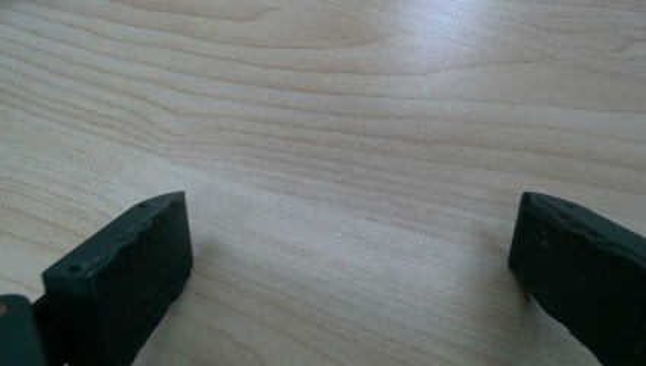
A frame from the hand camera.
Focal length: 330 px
Operator: Identify the one closer to the camera: the point at x=221, y=77 or the point at x=485, y=261.
Robot: The point at x=485, y=261, I think.
Operator: What's the depth to the point at x=194, y=67, in cm? A rough figure will do.
Robot: Somewhere near 13 centimeters.
Operator: What's the depth of the point at x=111, y=80 in this frame, in cm? A rough figure will do.
Robot: I'd say 13 centimeters.
